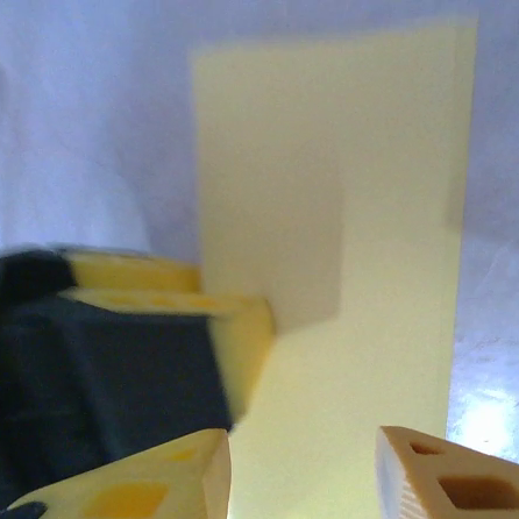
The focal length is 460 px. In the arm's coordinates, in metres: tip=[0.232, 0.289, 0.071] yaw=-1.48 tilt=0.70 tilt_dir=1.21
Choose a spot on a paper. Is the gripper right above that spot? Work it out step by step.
Paper: at (391, 233)
Going straight down, the gripper lands at: (422, 364)
Offset right in the image ≈ -0.010 m
Offset up in the image ≈ 0.040 m
Image right, in the arm's axes = (cos(yaw), sin(yaw)) = (cos(-1.48), sin(-1.48)) = (0.091, -0.996)
Image up, in the arm's axes = (-sin(yaw), cos(yaw)) = (0.996, 0.091)
Move = offset right × image right + offset up × image up = -0.010 × (0.091, -0.996) + 0.040 × (0.996, 0.091) = (0.039, 0.014) m
Goal = tip + move = (0.232, 0.289) + (0.039, 0.014) = (0.271, 0.303) m
Distance to move = √(0.039² + 0.014²) = 0.041 m
Lined up (within 0.02 m)? 0.041 ≥ 0.02, so no
